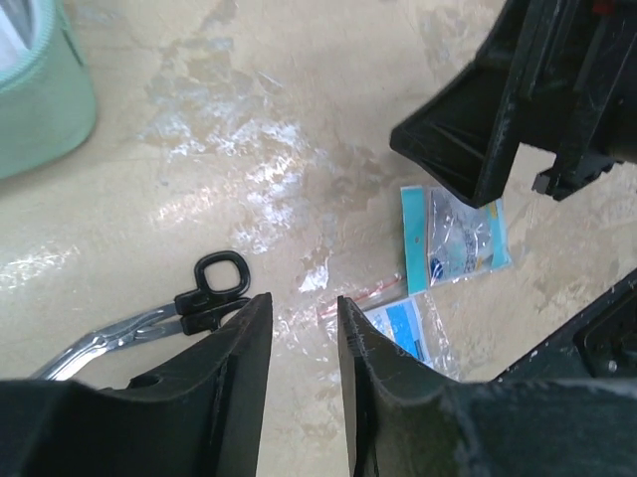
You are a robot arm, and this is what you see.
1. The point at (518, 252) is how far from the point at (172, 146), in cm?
The estimated distance from the point at (518, 252) to the point at (172, 146) is 28.3 centimeters.
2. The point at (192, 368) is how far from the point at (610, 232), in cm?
The estimated distance from the point at (192, 368) to the point at (610, 232) is 42.3 centimeters.
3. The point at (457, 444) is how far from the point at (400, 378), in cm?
The estimated distance from the point at (457, 444) to the point at (400, 378) is 4.4 centimeters.
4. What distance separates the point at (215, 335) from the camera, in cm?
The range from the camera to the point at (215, 335) is 10.2 centimeters.
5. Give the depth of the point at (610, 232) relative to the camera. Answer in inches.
The estimated depth of the point at (610, 232) from the camera is 14.7 inches.
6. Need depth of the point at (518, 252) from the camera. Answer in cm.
The point at (518, 252) has a depth from the camera of 32.9 centimeters.
